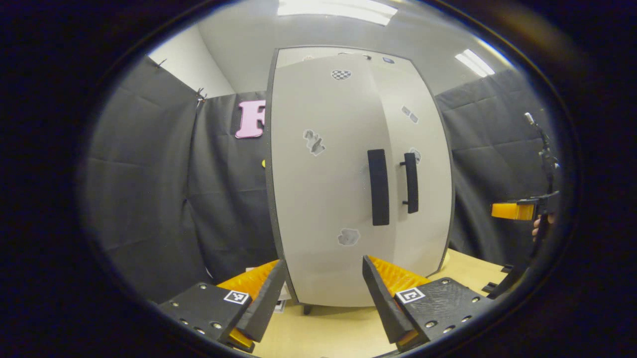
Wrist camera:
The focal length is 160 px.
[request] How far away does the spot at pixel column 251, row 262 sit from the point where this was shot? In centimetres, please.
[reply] Approximately 82 cm
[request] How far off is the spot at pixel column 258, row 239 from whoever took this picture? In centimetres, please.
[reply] Approximately 86 cm
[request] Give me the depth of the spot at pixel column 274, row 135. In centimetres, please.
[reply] Approximately 33 cm
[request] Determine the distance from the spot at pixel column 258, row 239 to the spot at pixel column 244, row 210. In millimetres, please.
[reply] Approximately 223 mm
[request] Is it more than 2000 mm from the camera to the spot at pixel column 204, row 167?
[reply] No
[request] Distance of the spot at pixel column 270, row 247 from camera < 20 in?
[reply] No
